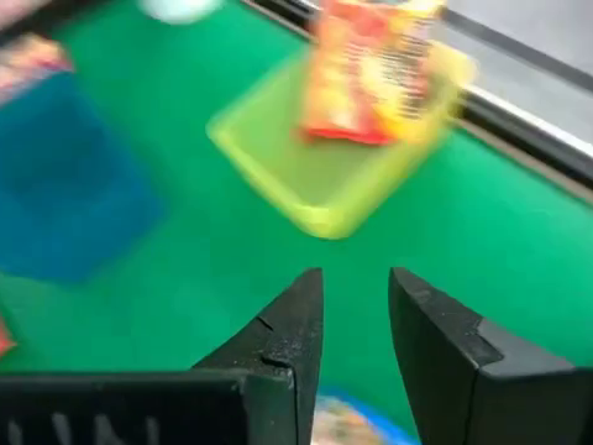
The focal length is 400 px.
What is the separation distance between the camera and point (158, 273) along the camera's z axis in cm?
34.9

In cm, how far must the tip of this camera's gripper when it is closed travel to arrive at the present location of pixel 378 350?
19.7

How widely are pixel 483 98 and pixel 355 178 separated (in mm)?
139

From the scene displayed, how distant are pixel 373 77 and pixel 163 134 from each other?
0.739ft

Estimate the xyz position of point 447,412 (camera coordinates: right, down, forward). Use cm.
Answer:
(2.6, 3.3, 6.8)

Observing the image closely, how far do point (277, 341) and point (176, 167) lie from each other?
362 millimetres

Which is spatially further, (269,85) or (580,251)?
(269,85)

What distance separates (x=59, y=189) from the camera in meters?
0.41

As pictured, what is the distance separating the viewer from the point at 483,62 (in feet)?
5.14

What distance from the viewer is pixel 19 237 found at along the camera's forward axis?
369 mm

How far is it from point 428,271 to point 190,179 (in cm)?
23.2

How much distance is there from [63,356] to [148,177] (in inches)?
6.73

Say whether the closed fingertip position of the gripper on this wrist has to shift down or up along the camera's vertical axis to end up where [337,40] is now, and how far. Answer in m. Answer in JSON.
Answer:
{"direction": "up", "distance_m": 0.162}

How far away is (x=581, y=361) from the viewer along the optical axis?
25.7 cm

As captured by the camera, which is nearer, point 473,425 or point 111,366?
point 473,425

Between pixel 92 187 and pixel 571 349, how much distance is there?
431 millimetres

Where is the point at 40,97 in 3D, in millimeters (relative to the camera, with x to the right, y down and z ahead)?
(-250, -123, 411)

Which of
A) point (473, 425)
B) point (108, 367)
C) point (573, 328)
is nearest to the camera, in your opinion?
point (473, 425)

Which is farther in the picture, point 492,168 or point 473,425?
point 492,168

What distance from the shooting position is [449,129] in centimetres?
36.5

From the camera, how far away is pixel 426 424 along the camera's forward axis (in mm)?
78

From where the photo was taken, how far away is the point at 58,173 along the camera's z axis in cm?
42.6

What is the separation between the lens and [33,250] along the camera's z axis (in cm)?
30.3

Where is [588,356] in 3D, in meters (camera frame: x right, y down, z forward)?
(0.198, 0.091, 0.258)

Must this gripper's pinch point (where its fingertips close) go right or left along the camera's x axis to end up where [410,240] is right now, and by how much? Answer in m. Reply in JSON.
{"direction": "right", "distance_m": 0.074}

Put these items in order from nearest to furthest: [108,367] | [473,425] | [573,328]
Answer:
[473,425]
[573,328]
[108,367]

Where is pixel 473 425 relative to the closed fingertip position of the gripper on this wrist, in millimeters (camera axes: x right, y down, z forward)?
(8, 13, -49)
